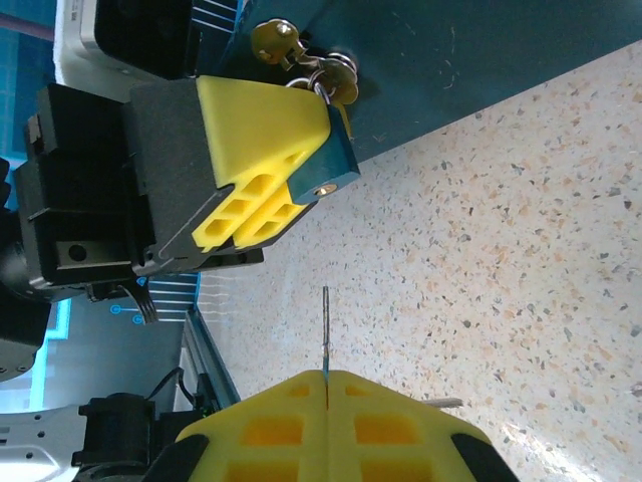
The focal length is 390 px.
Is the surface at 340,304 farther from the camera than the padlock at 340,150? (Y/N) Y.
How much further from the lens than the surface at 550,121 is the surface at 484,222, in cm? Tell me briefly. Close to 2.1 centimetres.
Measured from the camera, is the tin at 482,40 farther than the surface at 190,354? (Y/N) N.
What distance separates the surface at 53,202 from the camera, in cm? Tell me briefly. Looks like 12.4 centimetres.
